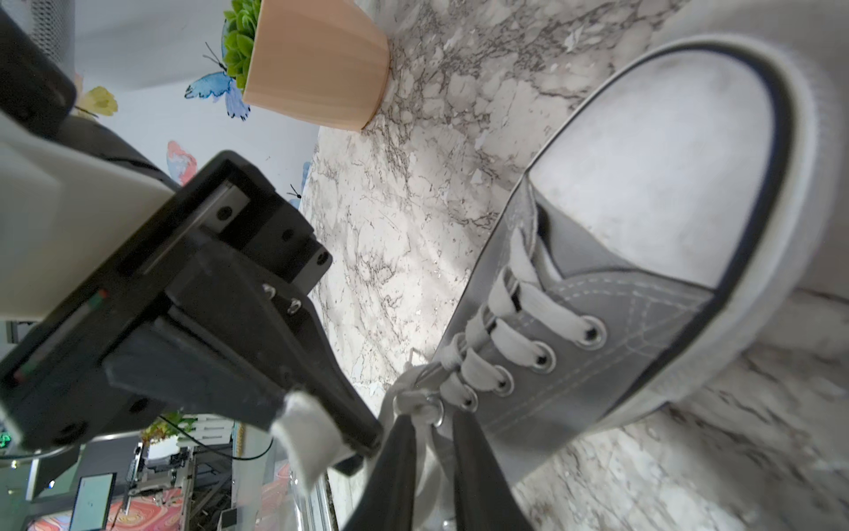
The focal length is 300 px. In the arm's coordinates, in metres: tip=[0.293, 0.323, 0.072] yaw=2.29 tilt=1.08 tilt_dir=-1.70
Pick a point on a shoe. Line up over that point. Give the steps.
Shoe: pixel (652, 244)
Spot straight below the gripper: (428, 433)
Error right in the picture ~ 0.061 m
Error up in the picture ~ 0.049 m
Picture right, in the arm's axes = (cos(yaw), sin(yaw)) = (cos(2.29), sin(2.29)) = (-0.659, 0.752)
Picture up, in the arm's axes = (-sin(yaw), cos(yaw)) = (-0.752, -0.659)
Move = error right * picture right + error up * picture up = 0.061 * (-0.659, 0.752) + 0.049 * (-0.752, -0.659) = (-0.077, 0.014) m
Goal = tip + move = (0.293, 0.323) + (-0.077, 0.014) = (0.216, 0.337) m
Length of the move = sqrt((-0.077)**2 + 0.014**2) = 0.078 m
Lined up before the move (within 0.02 m)? 0.078 >= 0.02, so no
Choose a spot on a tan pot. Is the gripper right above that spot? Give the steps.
Tan pot: pixel (319, 59)
Spot straight below the gripper: (428, 433)
Error right in the picture ~ -0.154 m
Error up in the picture ~ 0.265 m
Picture right, in the arm's axes = (cos(yaw), sin(yaw)) = (cos(2.29), sin(2.29)) = (-0.659, 0.752)
Picture up, in the arm's axes = (-sin(yaw), cos(yaw)) = (-0.752, -0.659)
Move = error right * picture right + error up * picture up = -0.154 * (-0.659, 0.752) + 0.265 * (-0.752, -0.659) = (-0.098, -0.290) m
Goal = tip + move = (0.293, 0.323) + (-0.098, -0.290) = (0.195, 0.033) m
Length of the move = sqrt((-0.098)**2 + (-0.290)**2) = 0.306 m
Lined up (within 0.02 m)? 0.306 >= 0.02, so no
